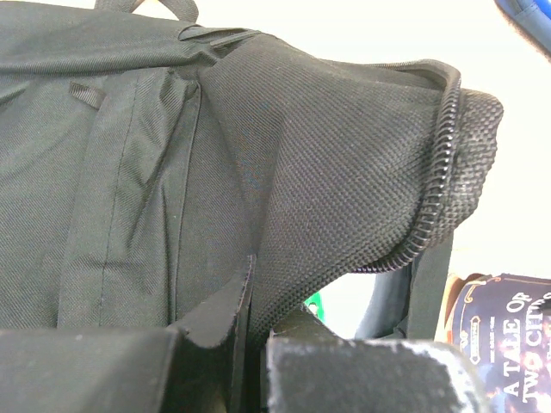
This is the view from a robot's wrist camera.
<question>Depth reading at the bag at <164, 163>?</question>
<answer>Approx. 244mm</answer>
<question>Is point <276, 28> set back farther from the camera than point <328, 115>? Yes or no?</question>
<answer>Yes</answer>
<question>How far away does point <7, 247> sit from the point where this was shot?</question>
<answer>Approx. 226mm</answer>
